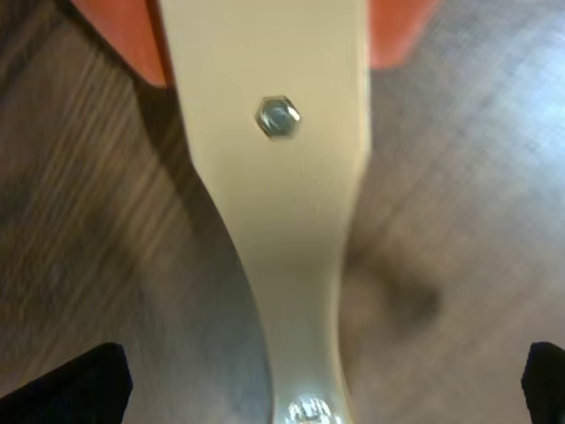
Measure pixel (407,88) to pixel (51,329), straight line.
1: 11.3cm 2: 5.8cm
1: 11.3cm
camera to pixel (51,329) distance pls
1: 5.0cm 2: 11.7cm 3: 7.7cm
2: 11.7cm
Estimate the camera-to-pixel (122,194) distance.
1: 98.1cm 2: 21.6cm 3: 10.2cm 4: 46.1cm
3: 10.2cm
